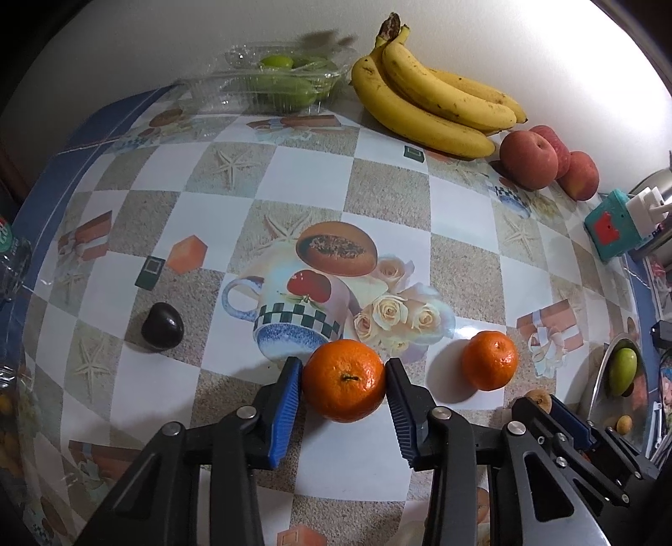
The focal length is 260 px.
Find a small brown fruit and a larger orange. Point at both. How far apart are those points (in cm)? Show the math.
Small brown fruit: pixel (540, 397), depth ≈ 12.7 cm
Larger orange: pixel (344, 374), depth ≈ 10.4 cm
Offset in the image plane ≈ 14.0 cm
Depth offset = 12.7 - 10.4 = 2.3 cm
Distance = √(offset in the image plane² + depth offset²) = √(14.0² + 2.3²) = 14.2 cm
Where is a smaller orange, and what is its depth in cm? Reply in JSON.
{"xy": [488, 355], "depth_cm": 12.4}
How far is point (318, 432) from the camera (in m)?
0.13
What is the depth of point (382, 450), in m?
0.13
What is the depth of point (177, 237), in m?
0.16
